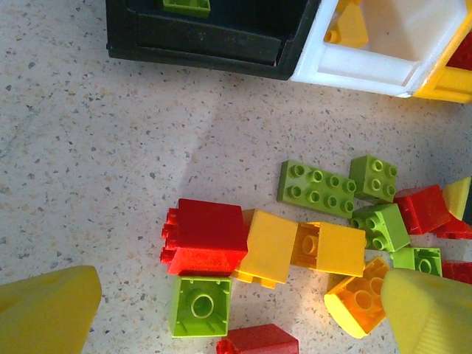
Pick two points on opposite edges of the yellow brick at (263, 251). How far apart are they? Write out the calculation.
Real size: about 4.4 cm
Edges: (258, 282), (271, 214)
Size in pixels = sqrt((271 - 258)^2 + (282 - 214)^2) = 69 px
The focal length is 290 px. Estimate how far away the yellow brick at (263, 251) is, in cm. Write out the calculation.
Distance from the camera = focal length * real size / size in pixels = 290 * 4.4 / 69 = 18.5 cm
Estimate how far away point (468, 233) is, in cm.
23.8
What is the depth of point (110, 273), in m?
0.168
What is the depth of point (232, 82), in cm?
21.8
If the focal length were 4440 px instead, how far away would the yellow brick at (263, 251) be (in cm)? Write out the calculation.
Distance from the camera = focal length * real size / size in pixels = 4440 * 4.4 / 69 = 283.1 cm
